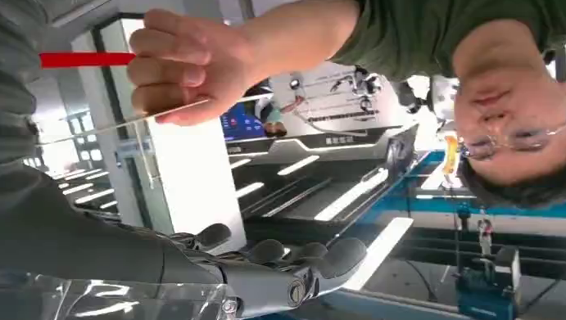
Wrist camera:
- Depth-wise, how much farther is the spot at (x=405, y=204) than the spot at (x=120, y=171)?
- 0.87 m.
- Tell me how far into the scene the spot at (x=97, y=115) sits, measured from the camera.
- 3.86 m.
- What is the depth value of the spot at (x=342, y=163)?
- 7.16 m.
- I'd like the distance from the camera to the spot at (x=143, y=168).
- 3.57 m.
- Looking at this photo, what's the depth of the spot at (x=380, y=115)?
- 6.57 m.
